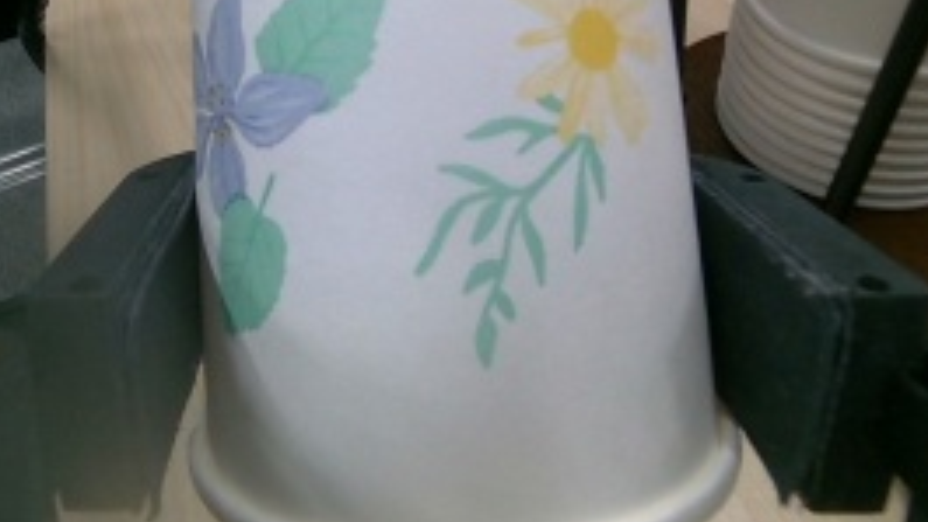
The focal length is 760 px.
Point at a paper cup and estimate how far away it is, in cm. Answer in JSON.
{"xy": [467, 429], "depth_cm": 5.8}
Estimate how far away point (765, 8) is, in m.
0.189
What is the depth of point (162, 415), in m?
0.066
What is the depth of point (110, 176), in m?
0.268
